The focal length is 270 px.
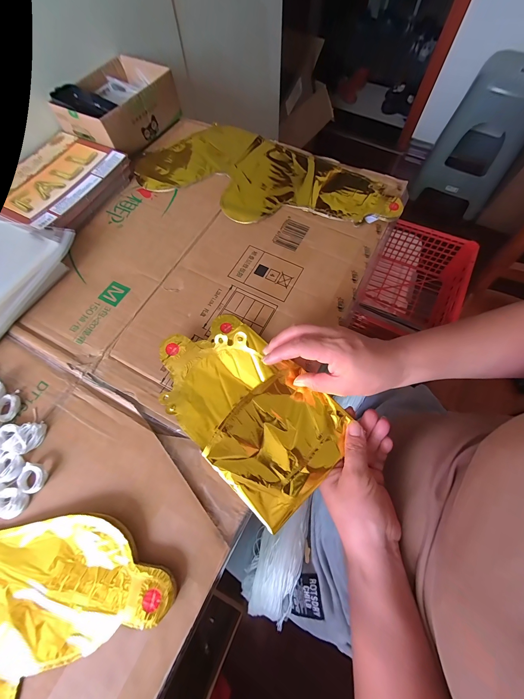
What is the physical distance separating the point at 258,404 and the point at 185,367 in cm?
9.8

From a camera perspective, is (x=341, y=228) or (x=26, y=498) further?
(x=341, y=228)

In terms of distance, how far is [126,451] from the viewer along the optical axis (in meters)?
0.294

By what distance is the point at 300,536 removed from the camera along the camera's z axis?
0.388 m

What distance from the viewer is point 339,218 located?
0.426 m

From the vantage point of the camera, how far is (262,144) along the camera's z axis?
19.29 inches

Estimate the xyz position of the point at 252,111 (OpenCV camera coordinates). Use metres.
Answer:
(-0.041, -1.041, 1.171)

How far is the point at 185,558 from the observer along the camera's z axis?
25.8 cm

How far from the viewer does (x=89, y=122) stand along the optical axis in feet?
1.442

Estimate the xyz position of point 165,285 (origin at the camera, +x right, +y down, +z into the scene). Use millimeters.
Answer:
(-136, -90, 378)

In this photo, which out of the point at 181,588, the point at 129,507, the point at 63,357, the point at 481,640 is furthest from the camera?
the point at 63,357

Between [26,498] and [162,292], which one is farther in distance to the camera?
[162,292]

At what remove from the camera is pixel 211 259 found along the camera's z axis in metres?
0.393

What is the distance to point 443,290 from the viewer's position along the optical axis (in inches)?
31.81

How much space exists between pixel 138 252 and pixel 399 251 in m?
0.796

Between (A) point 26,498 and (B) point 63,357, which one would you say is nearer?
(A) point 26,498

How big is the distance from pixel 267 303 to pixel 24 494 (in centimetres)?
34.3

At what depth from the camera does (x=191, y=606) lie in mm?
244

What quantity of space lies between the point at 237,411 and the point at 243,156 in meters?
0.447

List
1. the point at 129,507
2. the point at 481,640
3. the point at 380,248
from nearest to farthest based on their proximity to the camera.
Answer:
1. the point at 481,640
2. the point at 129,507
3. the point at 380,248

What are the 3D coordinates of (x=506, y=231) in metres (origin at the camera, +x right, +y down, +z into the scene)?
(1.450, -0.699, 1.588)

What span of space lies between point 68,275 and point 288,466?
40.7 cm

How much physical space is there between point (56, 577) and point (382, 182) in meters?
0.667
